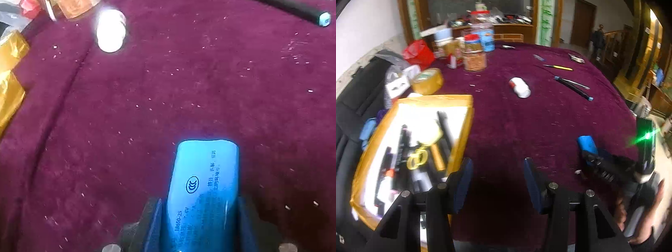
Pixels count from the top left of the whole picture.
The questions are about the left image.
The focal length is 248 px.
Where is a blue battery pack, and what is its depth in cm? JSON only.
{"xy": [203, 203], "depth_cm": 11.3}
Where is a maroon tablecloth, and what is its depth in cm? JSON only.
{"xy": [315, 111], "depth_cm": 15.1}
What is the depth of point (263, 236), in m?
0.084
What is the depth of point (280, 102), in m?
0.162
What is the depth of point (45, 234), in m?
0.144
